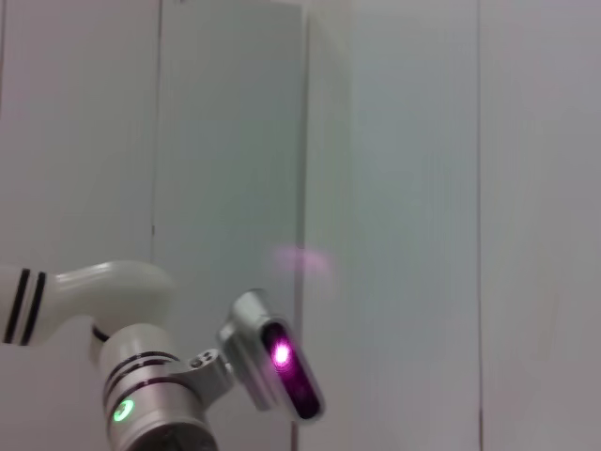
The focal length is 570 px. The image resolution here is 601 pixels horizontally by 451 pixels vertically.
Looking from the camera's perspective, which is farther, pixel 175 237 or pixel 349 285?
pixel 175 237

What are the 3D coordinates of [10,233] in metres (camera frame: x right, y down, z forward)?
(-0.637, 0.013, 1.237)

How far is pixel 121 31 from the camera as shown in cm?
125.0

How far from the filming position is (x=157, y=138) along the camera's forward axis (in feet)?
4.17

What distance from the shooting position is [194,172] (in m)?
1.28

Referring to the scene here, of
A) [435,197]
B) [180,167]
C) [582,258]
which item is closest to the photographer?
[582,258]

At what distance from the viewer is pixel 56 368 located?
1266 millimetres

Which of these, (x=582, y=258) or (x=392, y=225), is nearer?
(x=582, y=258)

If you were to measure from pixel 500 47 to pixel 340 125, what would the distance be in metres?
0.46

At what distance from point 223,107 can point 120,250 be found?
0.39m

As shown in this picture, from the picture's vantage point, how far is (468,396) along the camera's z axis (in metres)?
0.69

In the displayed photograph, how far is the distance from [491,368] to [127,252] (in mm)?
879

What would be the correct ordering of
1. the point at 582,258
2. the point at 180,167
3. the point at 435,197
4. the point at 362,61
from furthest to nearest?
the point at 180,167, the point at 362,61, the point at 435,197, the point at 582,258

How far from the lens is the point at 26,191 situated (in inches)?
48.66

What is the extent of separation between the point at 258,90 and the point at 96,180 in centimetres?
41.2

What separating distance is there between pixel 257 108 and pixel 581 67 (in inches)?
33.54

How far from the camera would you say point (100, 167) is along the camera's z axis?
4.120 ft

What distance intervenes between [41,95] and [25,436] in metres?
0.75

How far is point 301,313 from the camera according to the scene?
126.9 cm

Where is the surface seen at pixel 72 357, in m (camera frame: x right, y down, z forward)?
(-0.518, 0.288, 1.270)

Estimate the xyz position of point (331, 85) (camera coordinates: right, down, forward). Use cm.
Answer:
(5.0, -28.0, 112.8)

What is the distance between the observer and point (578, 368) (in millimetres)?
535

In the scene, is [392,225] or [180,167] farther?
[180,167]
